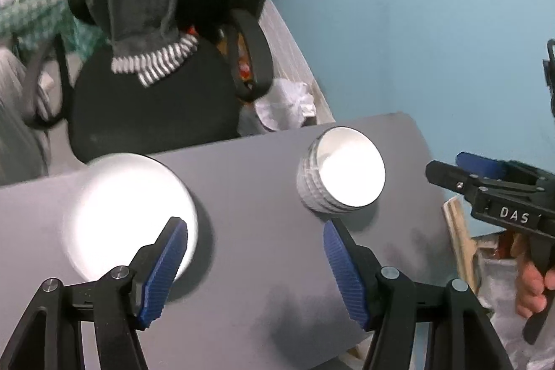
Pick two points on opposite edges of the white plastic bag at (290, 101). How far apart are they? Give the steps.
Real span ≈ 19.3 cm
Edge pixels: (255, 107), (313, 98)
Apparent span = sqrt((313 - 255)^2 + (107 - 98)^2) = 59 px
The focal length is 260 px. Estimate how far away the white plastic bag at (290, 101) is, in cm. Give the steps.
Distance from the camera = focal length * real span / apparent span = 260 * 19.3 / 59 = 85.1 cm
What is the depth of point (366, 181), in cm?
33.9
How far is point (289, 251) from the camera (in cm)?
31.8
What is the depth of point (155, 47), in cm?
62.1
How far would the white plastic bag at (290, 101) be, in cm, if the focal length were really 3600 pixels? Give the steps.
Distance from the camera = focal length * real span / apparent span = 3600 * 19.3 / 59 = 1177.6 cm
